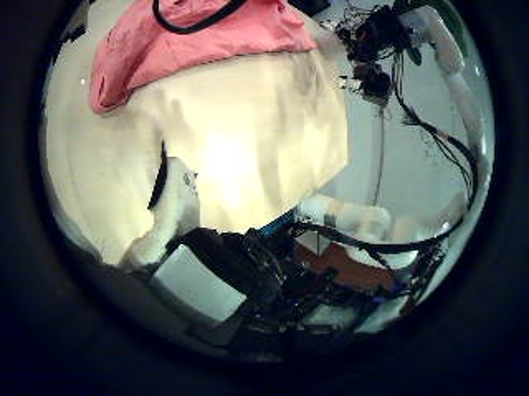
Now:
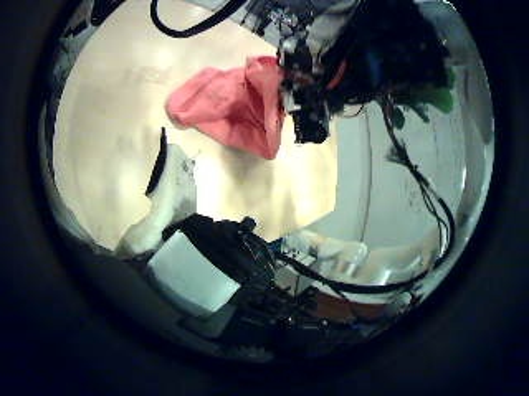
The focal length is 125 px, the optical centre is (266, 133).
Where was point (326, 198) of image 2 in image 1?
[338, 148]
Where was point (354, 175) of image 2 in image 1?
[364, 121]
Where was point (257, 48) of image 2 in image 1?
out of view
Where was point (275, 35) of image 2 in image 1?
out of view
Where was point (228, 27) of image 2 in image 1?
out of view
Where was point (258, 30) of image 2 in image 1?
out of view
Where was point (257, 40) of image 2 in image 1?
out of view
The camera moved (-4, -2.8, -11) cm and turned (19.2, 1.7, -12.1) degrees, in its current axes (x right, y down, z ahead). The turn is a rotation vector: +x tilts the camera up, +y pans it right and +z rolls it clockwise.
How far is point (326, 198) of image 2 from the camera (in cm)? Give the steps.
Same point in image 1: (338, 148)
Lens distortion: too large to triangulate
Estimated depth ~ 58.2 cm
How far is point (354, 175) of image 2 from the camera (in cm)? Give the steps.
Same point in image 1: (364, 121)
Lens distortion: too large to triangulate
Estimated depth ~ 94.0 cm
